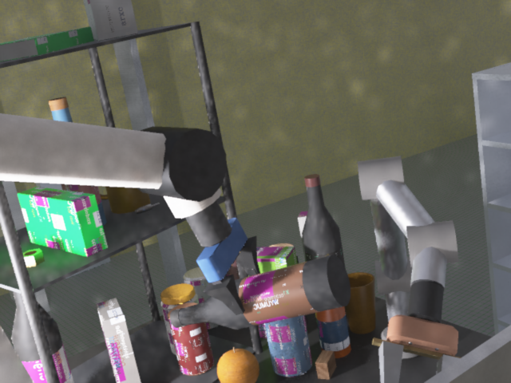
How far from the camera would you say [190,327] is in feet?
4.188

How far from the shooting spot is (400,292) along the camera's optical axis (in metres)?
1.223

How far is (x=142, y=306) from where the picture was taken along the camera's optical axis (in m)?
3.493

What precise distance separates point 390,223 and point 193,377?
0.482m

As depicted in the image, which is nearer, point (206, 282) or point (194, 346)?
point (194, 346)

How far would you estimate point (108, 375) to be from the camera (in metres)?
1.365

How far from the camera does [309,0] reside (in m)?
4.624

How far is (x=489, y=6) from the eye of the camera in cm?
539.8

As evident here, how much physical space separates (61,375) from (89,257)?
231 mm

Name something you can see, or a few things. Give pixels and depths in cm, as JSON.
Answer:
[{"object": "book", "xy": [44, 44], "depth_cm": 100.7}, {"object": "nut", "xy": [33, 258], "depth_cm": 109.0}]

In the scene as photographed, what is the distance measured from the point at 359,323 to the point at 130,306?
2.335 meters

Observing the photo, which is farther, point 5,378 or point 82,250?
point 82,250

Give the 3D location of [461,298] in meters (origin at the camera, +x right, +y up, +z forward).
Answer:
(0.878, -0.457, 2.982)

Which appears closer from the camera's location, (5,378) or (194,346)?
(5,378)

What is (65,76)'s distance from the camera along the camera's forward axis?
3948 mm

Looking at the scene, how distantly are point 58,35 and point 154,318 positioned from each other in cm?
73.0

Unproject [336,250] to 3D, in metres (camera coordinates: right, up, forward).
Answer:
(0.160, -0.118, 1.388)

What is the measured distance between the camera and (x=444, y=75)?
5.292 m
